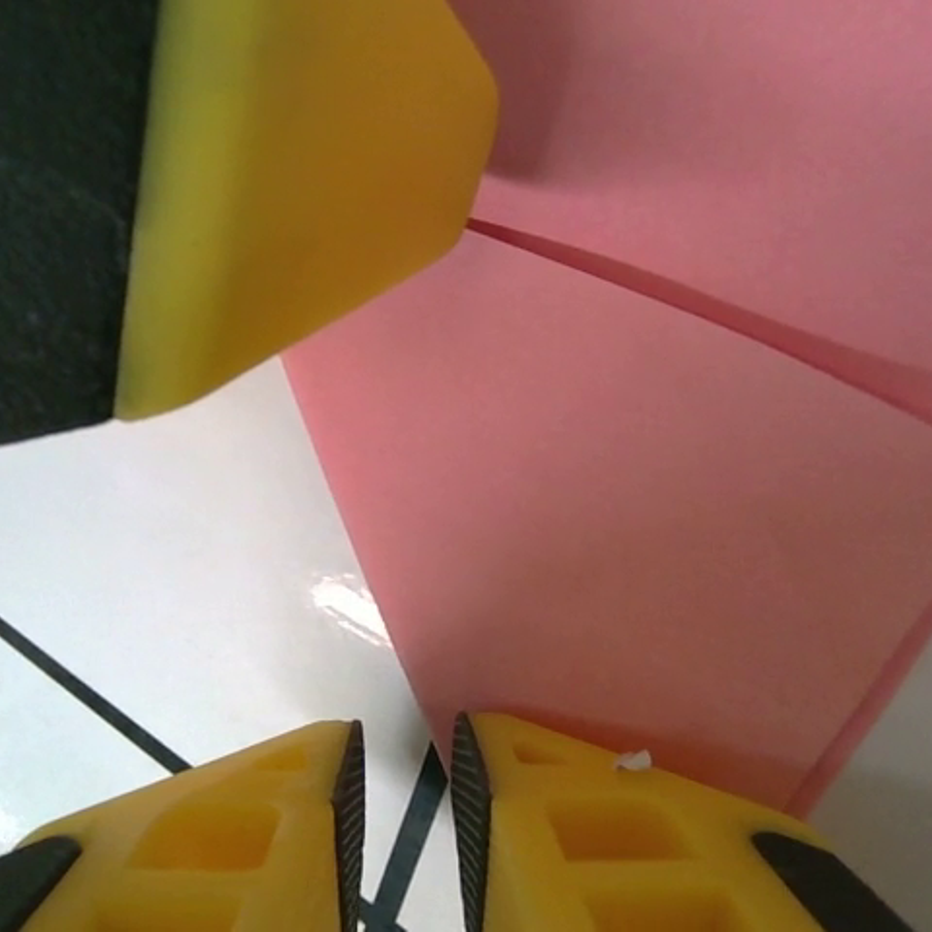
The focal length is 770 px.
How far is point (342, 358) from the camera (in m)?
0.098
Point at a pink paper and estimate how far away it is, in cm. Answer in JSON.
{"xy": [639, 532], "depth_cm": 8.2}
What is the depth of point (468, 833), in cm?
8.6
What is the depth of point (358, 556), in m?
0.101
